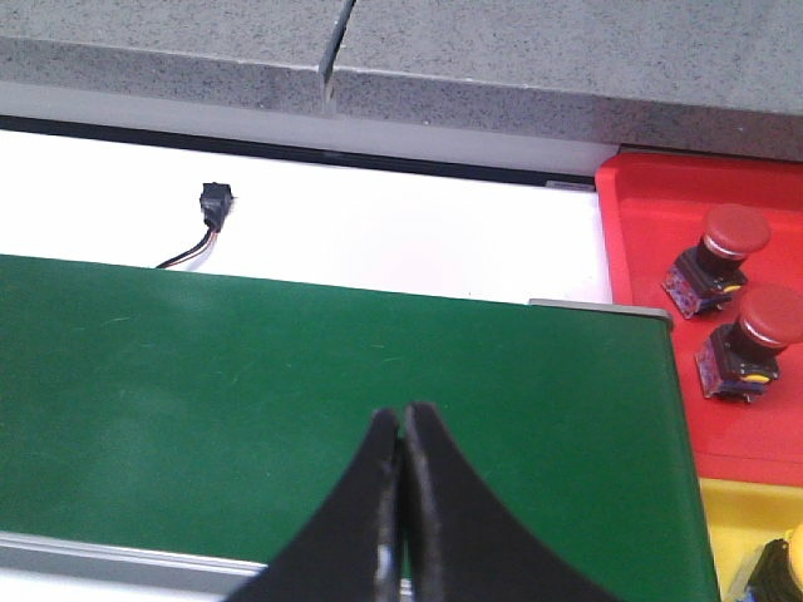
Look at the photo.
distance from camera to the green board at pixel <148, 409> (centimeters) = 30
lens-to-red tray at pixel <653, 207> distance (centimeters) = 48
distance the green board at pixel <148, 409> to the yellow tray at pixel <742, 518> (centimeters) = 31
